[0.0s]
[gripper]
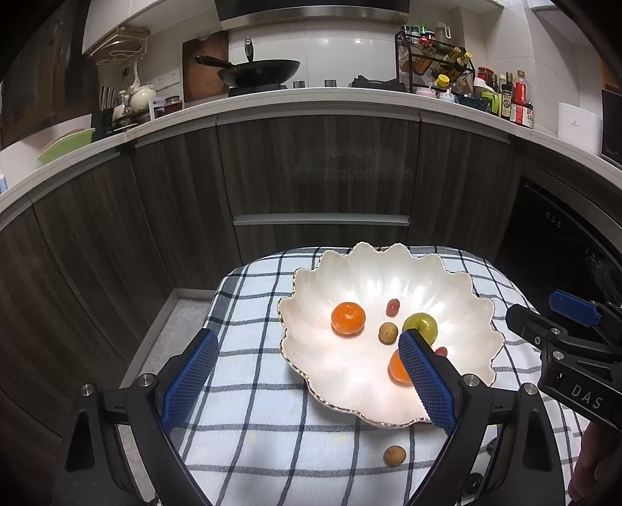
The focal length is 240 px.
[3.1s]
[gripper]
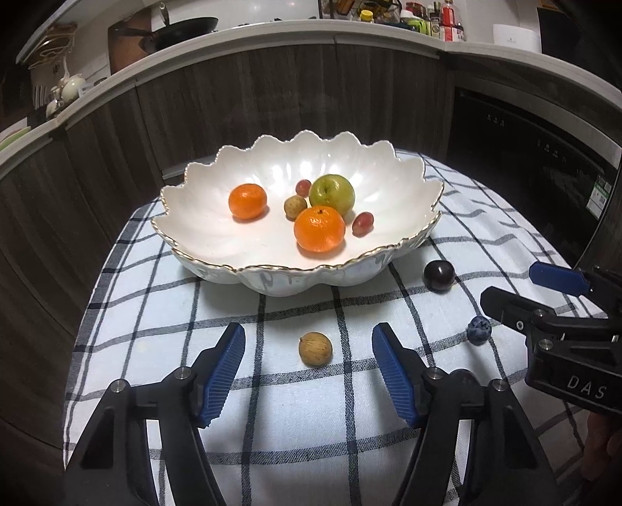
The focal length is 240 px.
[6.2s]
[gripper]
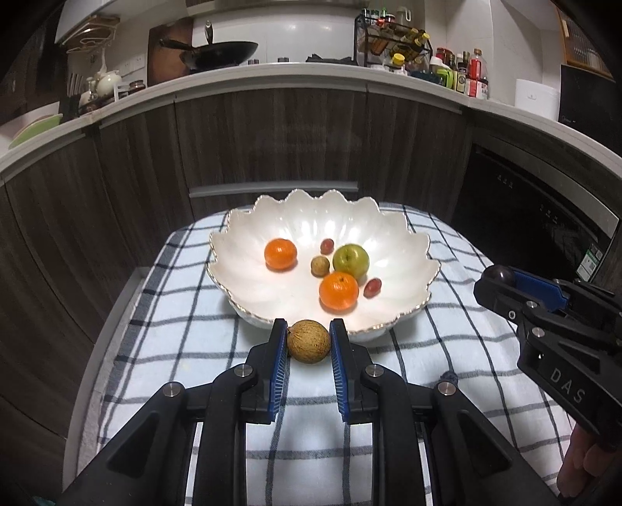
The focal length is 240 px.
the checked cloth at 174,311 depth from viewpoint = 26.9 cm
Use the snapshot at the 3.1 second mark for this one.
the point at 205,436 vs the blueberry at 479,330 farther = the blueberry at 479,330
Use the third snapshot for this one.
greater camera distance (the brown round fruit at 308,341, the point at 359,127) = the point at 359,127
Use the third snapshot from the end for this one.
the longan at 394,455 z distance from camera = 16.6 cm
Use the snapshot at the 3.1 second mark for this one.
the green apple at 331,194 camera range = 22.5 cm
